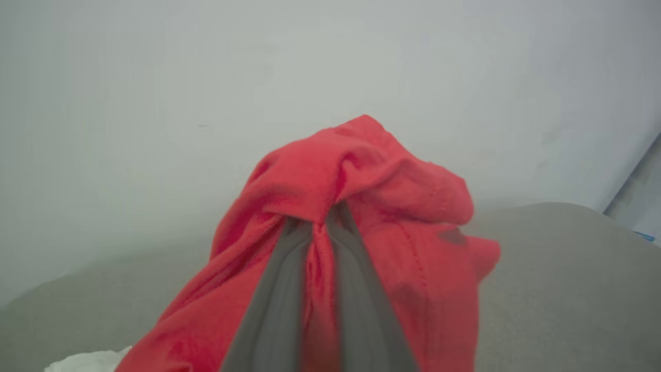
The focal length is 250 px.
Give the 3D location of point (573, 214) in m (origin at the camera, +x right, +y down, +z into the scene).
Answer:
(0.563, 0.083, 0.554)

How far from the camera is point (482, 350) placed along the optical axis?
269 millimetres

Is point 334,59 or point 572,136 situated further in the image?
point 572,136

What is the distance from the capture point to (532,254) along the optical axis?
1.356ft

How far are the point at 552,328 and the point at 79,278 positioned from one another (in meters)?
0.635

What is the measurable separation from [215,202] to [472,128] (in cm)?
57.2

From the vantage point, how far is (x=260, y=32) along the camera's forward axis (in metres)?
0.390

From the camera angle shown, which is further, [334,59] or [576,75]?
[576,75]

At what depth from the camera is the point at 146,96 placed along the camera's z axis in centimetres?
39.5

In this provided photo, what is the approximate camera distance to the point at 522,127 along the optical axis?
1.928 ft

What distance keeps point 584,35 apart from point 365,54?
0.505m

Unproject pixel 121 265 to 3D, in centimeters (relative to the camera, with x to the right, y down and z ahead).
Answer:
(-30.8, 13.0, 36.1)

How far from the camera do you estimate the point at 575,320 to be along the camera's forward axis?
30.5cm

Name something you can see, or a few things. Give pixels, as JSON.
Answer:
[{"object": "garment", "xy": [402, 206]}]

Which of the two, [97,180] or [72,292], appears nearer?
[72,292]

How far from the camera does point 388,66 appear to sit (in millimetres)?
456

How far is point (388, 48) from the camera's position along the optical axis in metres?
0.442

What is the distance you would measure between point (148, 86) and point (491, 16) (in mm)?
612
